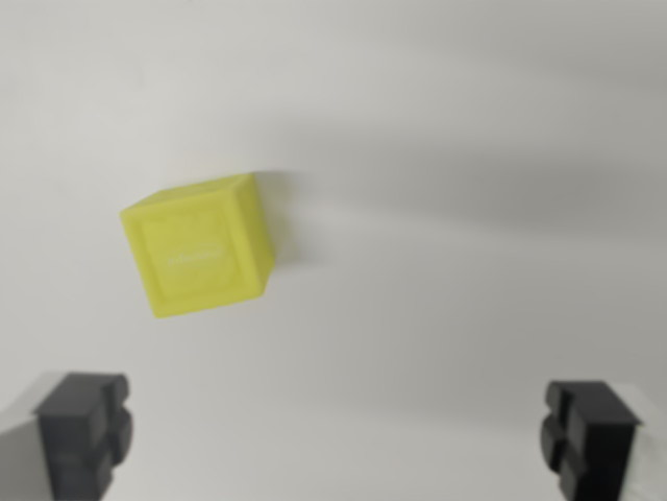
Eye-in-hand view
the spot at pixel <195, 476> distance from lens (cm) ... 34.2
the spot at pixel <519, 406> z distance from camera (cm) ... 33.2
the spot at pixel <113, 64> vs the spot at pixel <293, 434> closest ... spot at pixel <113, 64>
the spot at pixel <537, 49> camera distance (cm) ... 27.2
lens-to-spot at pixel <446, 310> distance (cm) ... 31.3
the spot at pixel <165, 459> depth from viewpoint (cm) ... 33.8
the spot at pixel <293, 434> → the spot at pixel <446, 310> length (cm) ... 12.5
